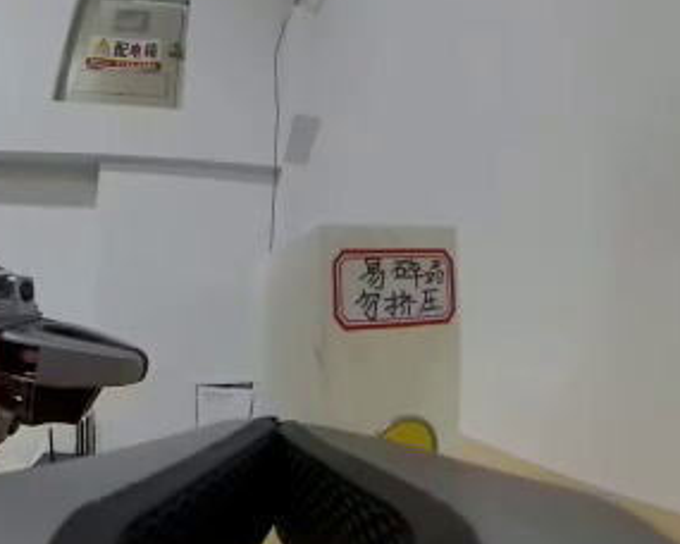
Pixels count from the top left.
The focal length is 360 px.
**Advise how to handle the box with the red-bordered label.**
Gently, without squeezing; it's marked fragile.

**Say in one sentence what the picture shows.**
It shows a robot gripper's view of a pale box with a red-bordered Chinese label and a round yellow item in front of it, in a white-walled room.

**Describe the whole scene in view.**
A pale box with a red-bordered label of handwritten Chinese characters stands on a light wooden surface near a white wall, with a round yellow item in front of it. Dark gripper jaws fill the bottom edge, and another grey and black mechanical part reaches in from the left. A distribution box with a warning sign is set high on the wall at the upper left, and a thin cable hangs down the wall.

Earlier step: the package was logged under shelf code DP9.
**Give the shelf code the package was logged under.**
DP9

**So how far away from us is the point seen at x=371, y=332 in this picture?**
12.4 centimeters

**What's the 3D distance the point seen at x=371, y=332 to the spot at pixel x=430, y=308?**
2.5 centimeters

